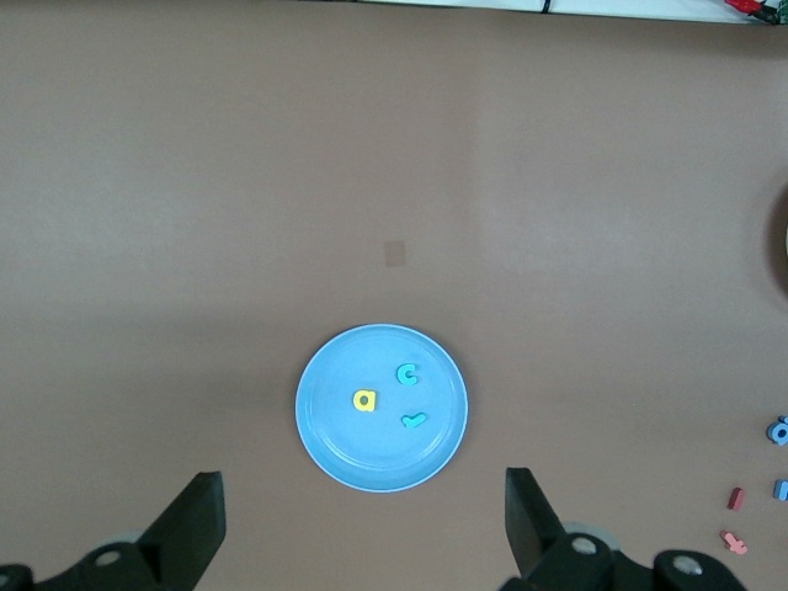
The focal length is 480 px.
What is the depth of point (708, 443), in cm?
58.2
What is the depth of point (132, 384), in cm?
56.5
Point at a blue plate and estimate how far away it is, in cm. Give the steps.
Pixel: (358, 450)
Opposite edges: (294, 408), (468, 408)
Span in the image = 468 - 294 = 174 px
Physical span ≈ 20.2 cm
Depth = focal length * physical span / span in the image = 480 * 20.2 / 174 = 55.7 cm
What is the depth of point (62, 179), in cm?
54.7
